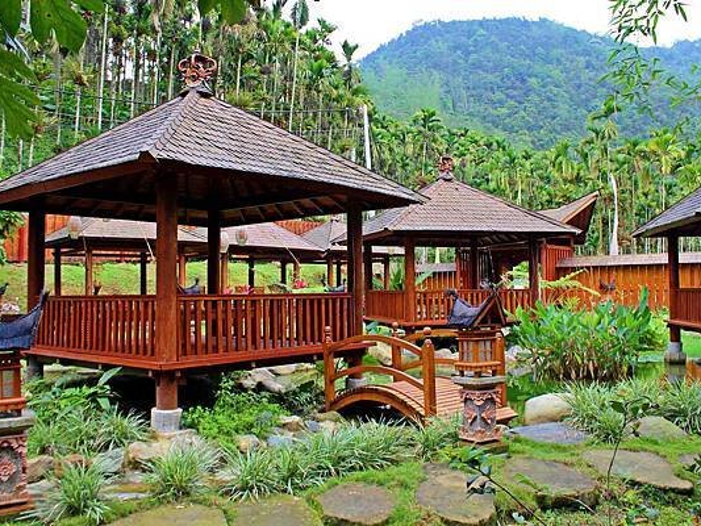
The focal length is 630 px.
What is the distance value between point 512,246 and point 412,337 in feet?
39.3

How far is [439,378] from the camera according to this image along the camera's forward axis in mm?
8498

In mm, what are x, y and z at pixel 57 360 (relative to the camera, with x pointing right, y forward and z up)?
(-3781, 8224, -1264)

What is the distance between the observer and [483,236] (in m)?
15.2

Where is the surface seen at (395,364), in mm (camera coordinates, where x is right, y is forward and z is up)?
(609, 8609, -1387)

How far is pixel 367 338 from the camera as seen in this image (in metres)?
8.16

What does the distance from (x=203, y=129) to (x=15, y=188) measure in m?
2.44

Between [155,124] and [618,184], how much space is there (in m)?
36.4

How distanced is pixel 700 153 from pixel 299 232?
26003mm

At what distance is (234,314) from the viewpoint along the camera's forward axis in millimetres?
7632

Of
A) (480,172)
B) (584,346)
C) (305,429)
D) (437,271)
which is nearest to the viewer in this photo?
(305,429)

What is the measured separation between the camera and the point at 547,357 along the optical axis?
423 inches

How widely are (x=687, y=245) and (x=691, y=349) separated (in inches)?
1212

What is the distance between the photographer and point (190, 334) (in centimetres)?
704

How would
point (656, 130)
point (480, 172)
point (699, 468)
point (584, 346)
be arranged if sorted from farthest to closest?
point (480, 172), point (656, 130), point (584, 346), point (699, 468)

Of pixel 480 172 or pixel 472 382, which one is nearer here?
pixel 472 382

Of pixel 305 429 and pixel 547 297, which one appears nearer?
pixel 305 429

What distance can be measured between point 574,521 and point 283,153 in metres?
5.45

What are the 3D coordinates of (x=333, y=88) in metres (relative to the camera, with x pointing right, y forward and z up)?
(-1.01, 37.40, 10.29)

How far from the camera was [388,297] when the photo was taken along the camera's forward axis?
1509 cm

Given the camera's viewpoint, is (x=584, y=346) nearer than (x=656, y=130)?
Yes

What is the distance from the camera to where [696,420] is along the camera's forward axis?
21.8 ft

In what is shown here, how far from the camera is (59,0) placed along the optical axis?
1163 millimetres
